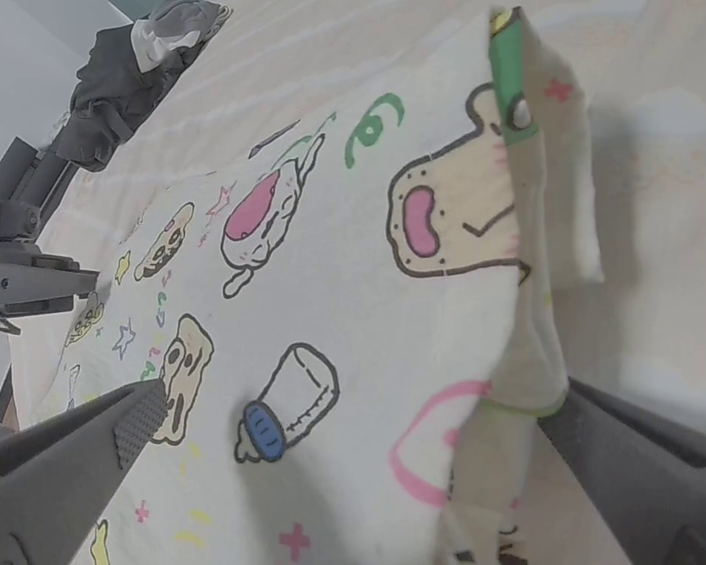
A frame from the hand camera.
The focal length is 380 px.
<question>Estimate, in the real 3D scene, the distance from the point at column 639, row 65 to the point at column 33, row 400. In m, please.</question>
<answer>Somewhere around 0.588 metres.</answer>
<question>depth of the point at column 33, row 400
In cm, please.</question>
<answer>Roughly 37.3 centimetres.</answer>
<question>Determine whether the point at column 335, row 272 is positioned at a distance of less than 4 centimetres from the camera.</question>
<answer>no</answer>
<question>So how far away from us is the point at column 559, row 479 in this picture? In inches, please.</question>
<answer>About 3.4 inches.</answer>
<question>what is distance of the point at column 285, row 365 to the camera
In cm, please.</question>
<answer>Around 10.0 centimetres.</answer>
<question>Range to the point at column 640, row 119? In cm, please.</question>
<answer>9.5 centimetres or so.</answer>
